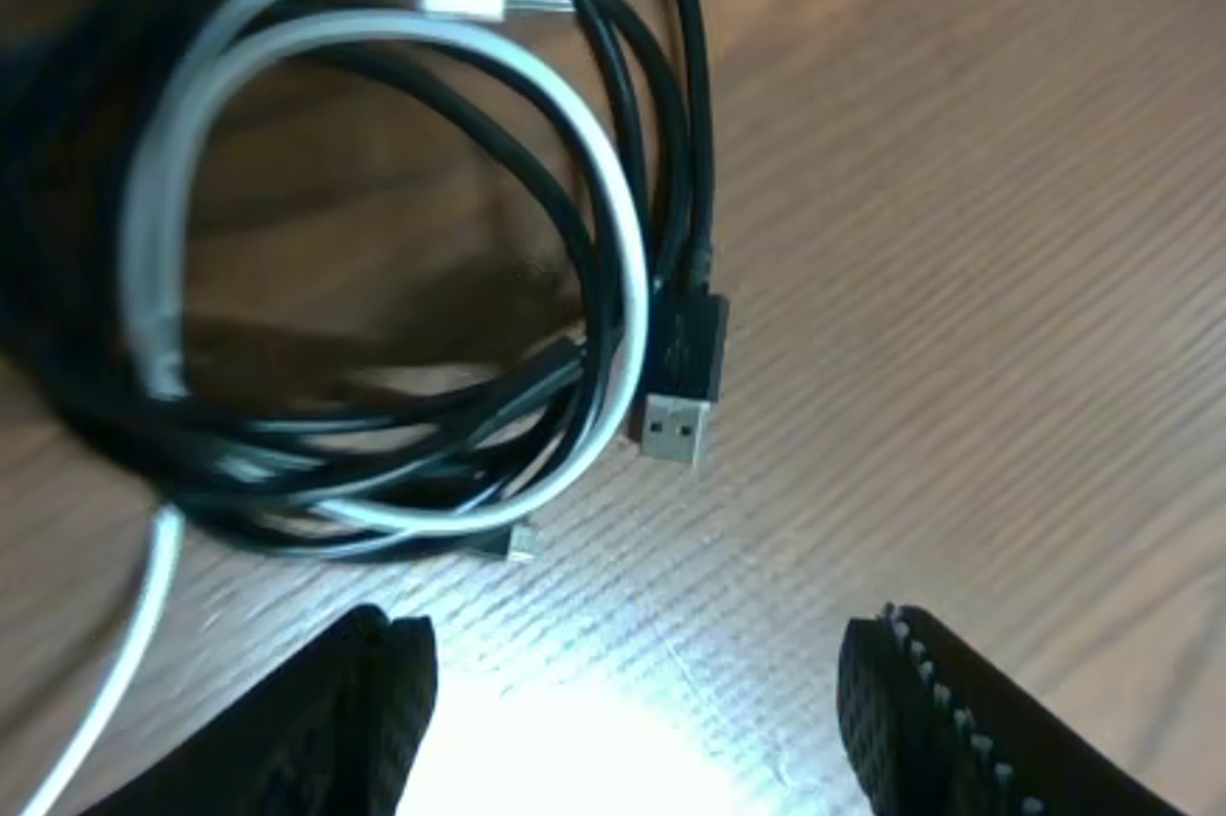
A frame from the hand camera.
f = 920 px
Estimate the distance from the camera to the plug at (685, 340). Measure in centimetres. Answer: 17.5 cm.
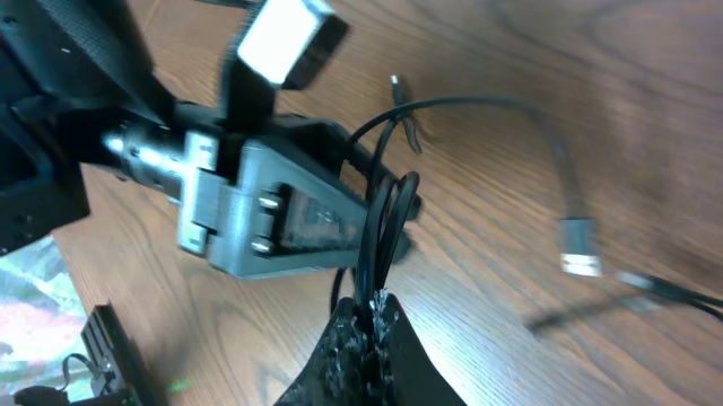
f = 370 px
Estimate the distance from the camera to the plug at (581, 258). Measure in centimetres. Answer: 27.4 cm.
